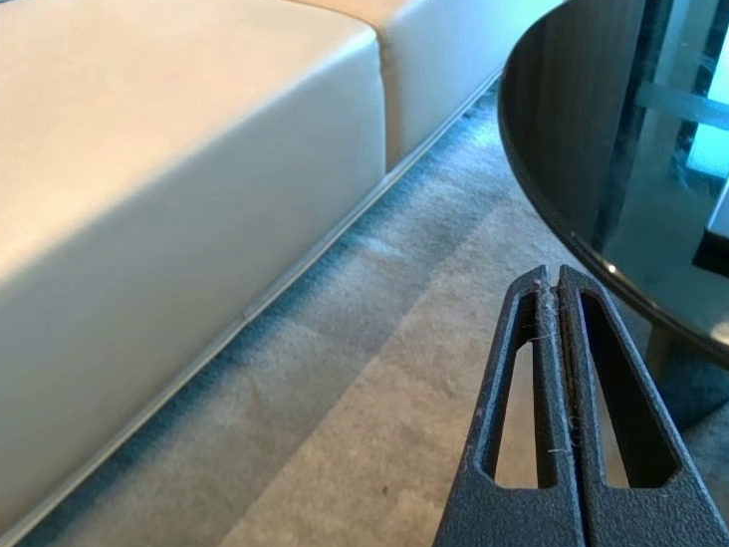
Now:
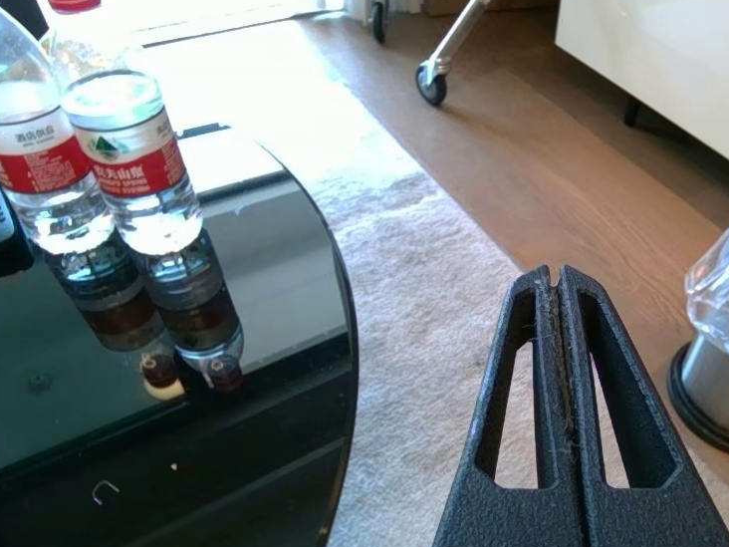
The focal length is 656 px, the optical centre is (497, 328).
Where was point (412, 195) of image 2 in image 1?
hidden
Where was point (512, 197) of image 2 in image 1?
hidden
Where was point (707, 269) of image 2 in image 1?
out of view
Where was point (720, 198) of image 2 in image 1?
out of view
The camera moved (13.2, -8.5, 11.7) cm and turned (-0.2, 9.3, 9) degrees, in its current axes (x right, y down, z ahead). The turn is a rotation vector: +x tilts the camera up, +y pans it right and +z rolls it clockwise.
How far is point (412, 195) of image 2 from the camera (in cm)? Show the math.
In image 1: hidden, so can't triangulate
Depth by eye ≈ 132.1 cm
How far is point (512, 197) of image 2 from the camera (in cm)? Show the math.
In image 1: hidden, so can't triangulate
Depth by eye ≈ 135.0 cm
